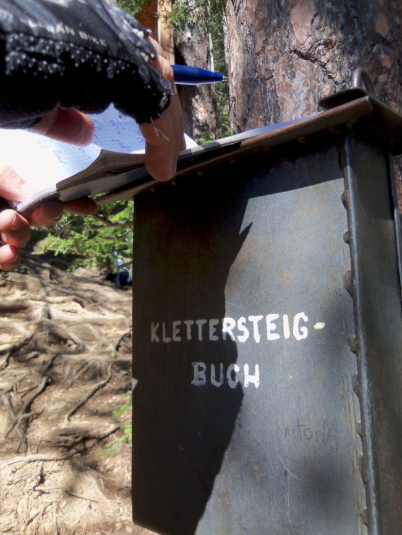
the blue ballpoint pen located at <195, 75> depth (cm): 62
